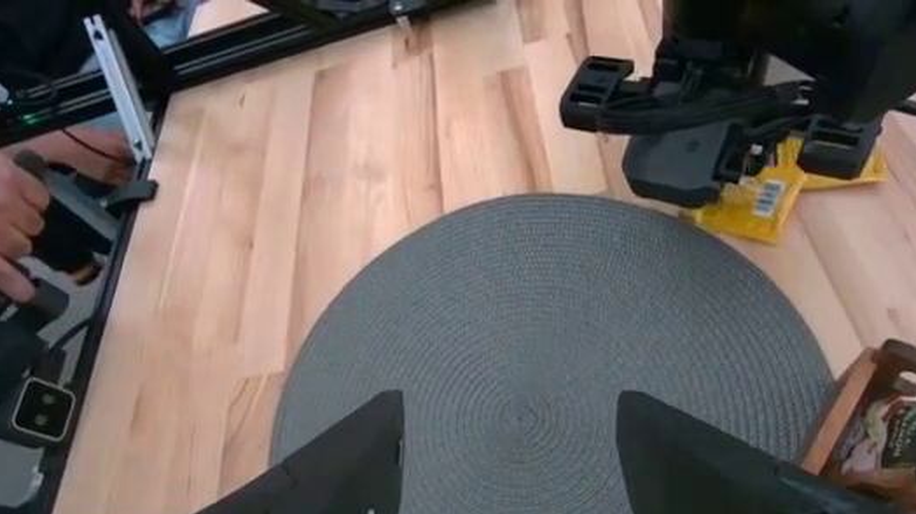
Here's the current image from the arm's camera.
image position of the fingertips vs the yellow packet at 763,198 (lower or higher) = lower
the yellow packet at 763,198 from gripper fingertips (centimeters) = 36.2
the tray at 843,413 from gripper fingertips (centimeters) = 24.9
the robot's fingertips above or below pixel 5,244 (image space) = below
